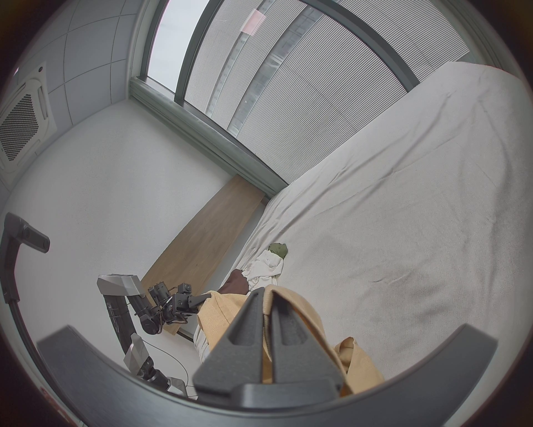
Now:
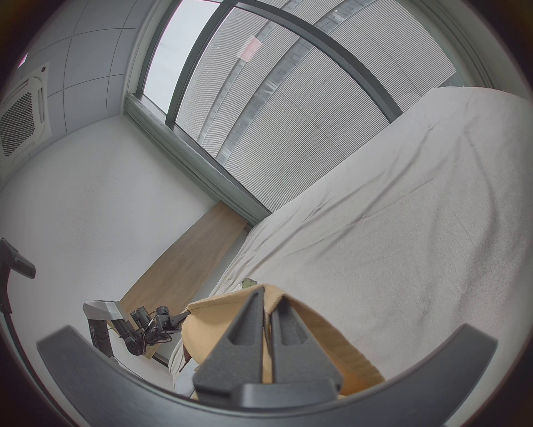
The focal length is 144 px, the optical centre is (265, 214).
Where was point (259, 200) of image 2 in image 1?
[276, 172]
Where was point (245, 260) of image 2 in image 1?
[268, 229]
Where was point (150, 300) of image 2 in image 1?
[173, 274]
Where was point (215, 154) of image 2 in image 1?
[228, 128]
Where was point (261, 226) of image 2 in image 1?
[280, 196]
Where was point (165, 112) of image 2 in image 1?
[172, 90]
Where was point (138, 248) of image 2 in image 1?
[158, 224]
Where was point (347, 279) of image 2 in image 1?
[386, 224]
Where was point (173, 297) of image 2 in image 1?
[196, 270]
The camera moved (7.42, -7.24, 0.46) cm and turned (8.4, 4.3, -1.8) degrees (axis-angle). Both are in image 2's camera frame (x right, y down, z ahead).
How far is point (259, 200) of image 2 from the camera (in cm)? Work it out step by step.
Match in image 1: (276, 172)
Lens distortion: small
Corrected for the turn = (276, 172) rotated by (-8.4, -4.3, 1.8) degrees = (266, 194)
Disparity in x = 266 − 259 = 7 px, too small to triangulate
Depth ≈ 153.5 cm
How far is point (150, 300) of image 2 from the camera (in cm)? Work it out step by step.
Match in image 1: (173, 274)
Lens distortion: too large to triangulate
Depth ≈ 73.1 cm
